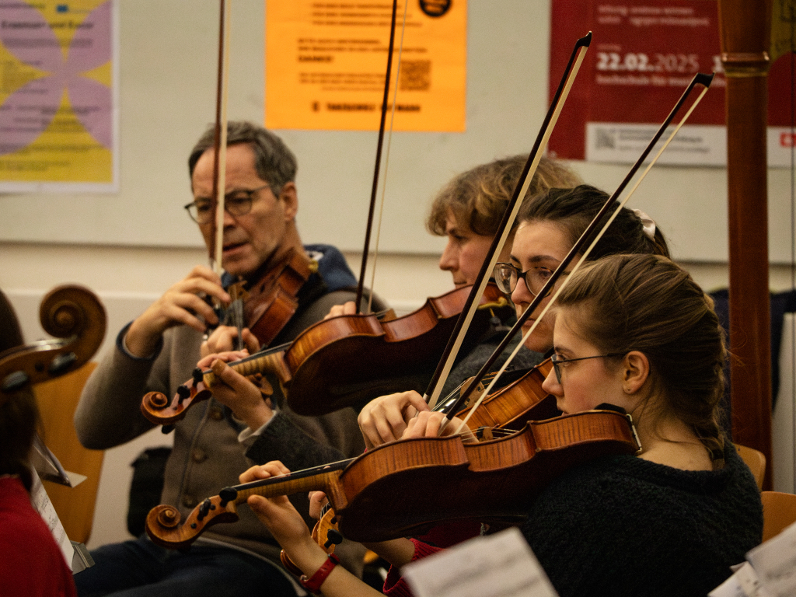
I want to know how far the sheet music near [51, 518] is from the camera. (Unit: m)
roughly 1.459 m

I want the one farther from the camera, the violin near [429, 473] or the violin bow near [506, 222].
the violin bow

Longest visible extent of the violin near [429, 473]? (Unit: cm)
roughly 56.1 cm

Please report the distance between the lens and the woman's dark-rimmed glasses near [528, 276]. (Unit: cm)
roughly 169.2 cm

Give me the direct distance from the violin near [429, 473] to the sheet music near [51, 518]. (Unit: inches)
roughly 18.0 in

